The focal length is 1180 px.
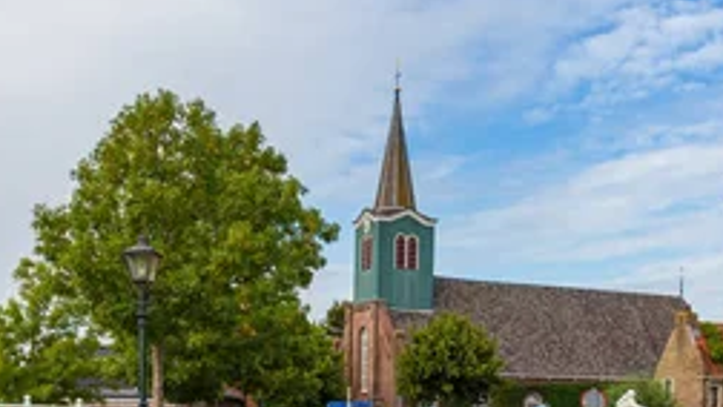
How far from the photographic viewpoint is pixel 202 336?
29428 millimetres

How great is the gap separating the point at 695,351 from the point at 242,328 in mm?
24870

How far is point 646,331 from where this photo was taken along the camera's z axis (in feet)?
226

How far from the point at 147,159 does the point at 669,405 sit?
17960mm

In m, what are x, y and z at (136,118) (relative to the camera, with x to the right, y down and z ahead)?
(-5.72, -2.15, 30.84)

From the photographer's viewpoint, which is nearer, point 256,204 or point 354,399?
point 256,204

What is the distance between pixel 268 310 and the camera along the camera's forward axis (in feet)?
102

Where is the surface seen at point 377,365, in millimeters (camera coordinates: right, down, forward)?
(897, 8919, 65076)

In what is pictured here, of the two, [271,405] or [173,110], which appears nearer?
[173,110]

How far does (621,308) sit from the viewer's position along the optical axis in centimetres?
6968

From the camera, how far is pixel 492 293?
68239 mm

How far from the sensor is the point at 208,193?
31.1 meters

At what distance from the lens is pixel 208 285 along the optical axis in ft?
95.8

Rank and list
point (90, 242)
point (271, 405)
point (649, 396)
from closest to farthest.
point (90, 242) < point (649, 396) < point (271, 405)

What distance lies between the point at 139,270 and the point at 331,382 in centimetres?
4417

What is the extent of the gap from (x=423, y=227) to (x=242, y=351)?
119ft

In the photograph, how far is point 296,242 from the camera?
33699 millimetres

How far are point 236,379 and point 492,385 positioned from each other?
23.2 metres

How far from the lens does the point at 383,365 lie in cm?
6449

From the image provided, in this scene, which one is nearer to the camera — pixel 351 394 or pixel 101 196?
pixel 101 196

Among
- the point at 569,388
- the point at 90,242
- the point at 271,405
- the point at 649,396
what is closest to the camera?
the point at 90,242

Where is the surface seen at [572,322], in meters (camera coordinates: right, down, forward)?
(12.19, 6.89, 67.61)

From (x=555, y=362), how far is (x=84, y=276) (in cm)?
4069
